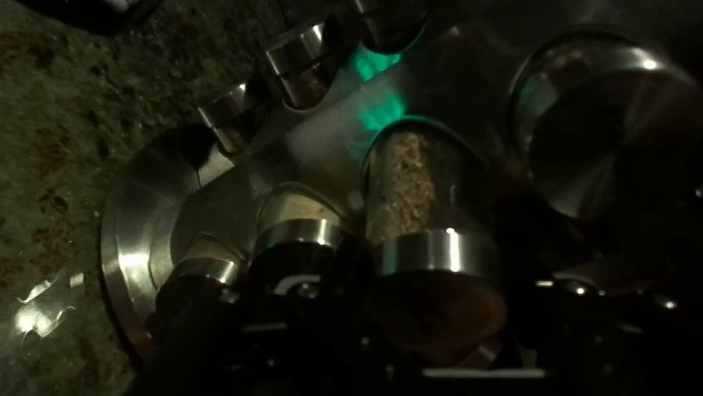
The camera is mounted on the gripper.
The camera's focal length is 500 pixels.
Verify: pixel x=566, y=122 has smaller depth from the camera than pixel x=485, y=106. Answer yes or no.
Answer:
yes
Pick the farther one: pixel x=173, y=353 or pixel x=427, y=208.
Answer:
pixel x=427, y=208
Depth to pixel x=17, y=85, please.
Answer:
around 26.1 centimetres
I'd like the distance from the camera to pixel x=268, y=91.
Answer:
around 27.9 centimetres
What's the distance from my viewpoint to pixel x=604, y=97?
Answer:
around 13.5 centimetres
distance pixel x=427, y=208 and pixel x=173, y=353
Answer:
around 8.3 centimetres
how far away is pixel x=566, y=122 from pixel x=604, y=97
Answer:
around 1.1 centimetres
